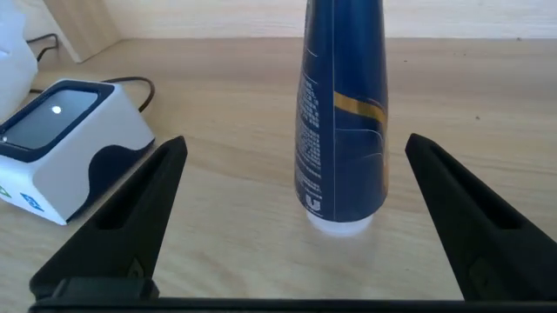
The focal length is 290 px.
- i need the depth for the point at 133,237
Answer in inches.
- 2.9 inches
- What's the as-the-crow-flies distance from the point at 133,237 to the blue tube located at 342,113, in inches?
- 3.1 inches
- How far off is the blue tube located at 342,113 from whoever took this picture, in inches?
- 4.2 inches
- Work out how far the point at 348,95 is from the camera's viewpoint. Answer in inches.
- 4.0 inches
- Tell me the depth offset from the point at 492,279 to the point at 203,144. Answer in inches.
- 8.1 inches
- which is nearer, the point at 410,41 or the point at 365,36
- the point at 365,36
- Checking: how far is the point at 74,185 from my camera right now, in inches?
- 8.6 inches
